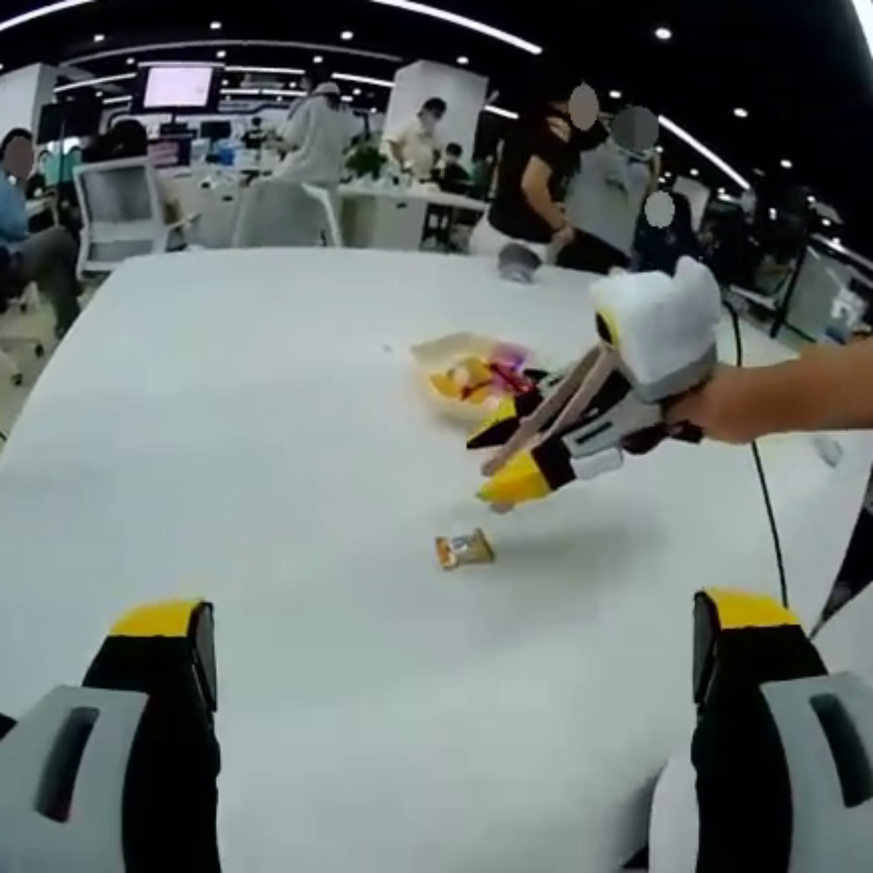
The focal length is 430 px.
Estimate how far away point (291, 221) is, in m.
1.432
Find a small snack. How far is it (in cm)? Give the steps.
Location: (463, 551)
Edge pixels: (439, 554), (488, 544)
Apparent size = sqrt((488 - 439)^2 + (554 - 544)^2) = 50 px
Physical size ≈ 3.8 cm
Depth = focal length * physical size / apparent size = 430 * 3.8 / 50 = 32.7 cm
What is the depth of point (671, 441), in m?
0.519
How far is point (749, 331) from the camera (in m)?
1.488
